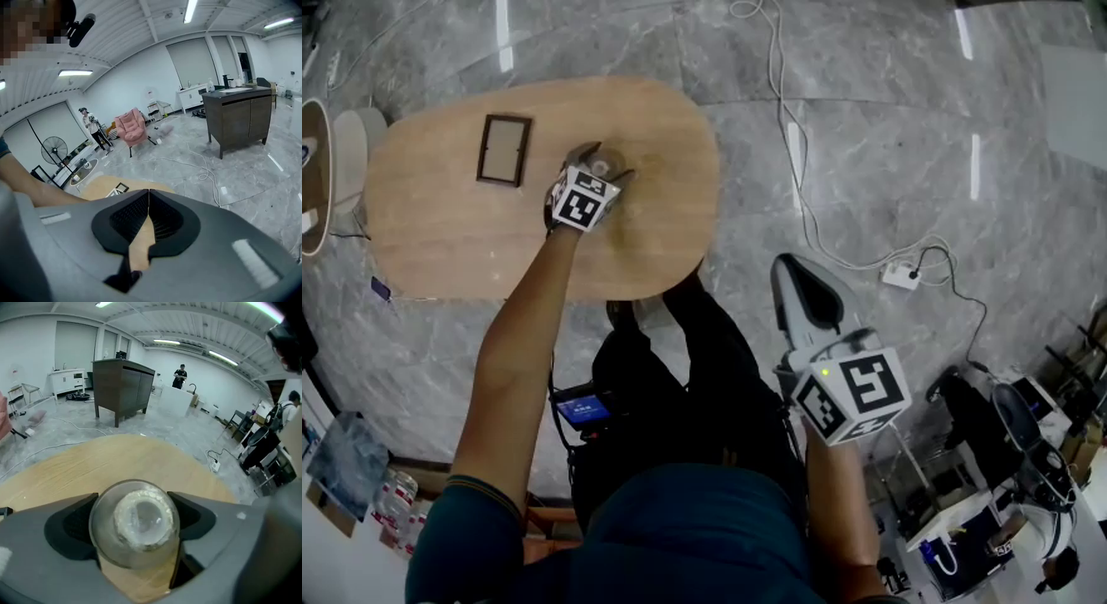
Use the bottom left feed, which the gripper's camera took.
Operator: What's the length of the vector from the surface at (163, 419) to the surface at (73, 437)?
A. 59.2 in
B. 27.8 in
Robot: A
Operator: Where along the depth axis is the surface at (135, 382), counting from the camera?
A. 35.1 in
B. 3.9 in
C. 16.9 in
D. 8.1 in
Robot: A
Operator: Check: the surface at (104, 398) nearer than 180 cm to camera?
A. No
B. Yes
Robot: B
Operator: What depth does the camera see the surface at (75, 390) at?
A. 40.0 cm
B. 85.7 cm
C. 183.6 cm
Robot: C
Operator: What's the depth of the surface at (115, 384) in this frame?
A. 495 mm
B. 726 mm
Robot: B
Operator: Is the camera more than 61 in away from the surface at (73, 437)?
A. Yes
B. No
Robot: B
